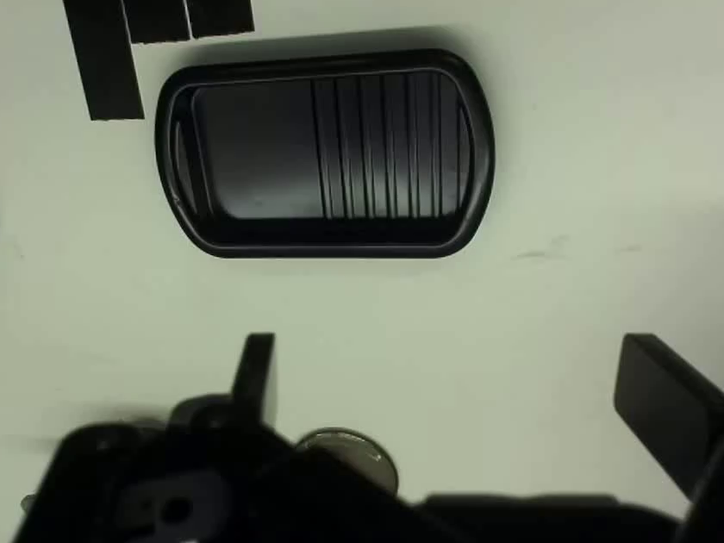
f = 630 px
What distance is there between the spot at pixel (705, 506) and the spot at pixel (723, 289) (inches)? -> approx 18.3 in
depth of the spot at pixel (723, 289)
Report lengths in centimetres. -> The depth is 49.5 cm.
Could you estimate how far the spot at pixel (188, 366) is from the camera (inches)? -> It's about 24.3 in away.
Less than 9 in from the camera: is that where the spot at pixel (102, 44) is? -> no
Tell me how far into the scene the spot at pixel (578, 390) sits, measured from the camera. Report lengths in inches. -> Close to 21.9 in.
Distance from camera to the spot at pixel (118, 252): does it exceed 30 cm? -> yes
